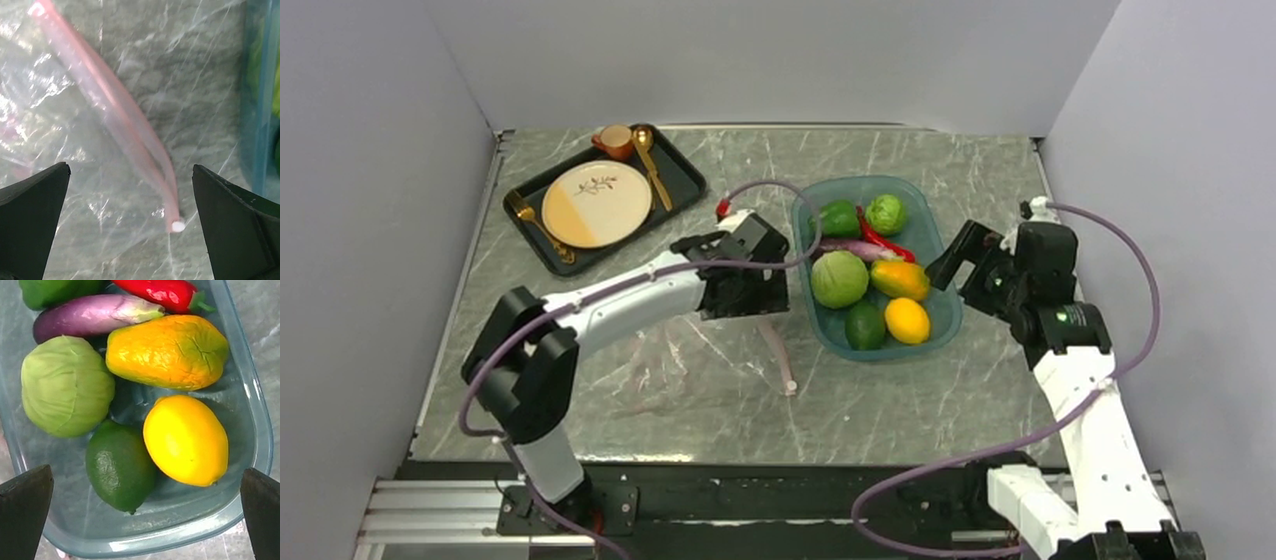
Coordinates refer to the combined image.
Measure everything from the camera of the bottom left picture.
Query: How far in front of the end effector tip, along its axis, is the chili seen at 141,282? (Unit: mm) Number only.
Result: 223
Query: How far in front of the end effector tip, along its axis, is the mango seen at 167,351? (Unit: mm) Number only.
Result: 140
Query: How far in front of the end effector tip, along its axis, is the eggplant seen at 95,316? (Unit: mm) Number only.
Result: 203
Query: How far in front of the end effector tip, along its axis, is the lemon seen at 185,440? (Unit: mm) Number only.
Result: 85
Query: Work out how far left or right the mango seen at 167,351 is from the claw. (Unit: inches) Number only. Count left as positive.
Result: -0.5
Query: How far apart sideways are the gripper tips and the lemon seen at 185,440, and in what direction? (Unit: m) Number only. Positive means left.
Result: -0.029
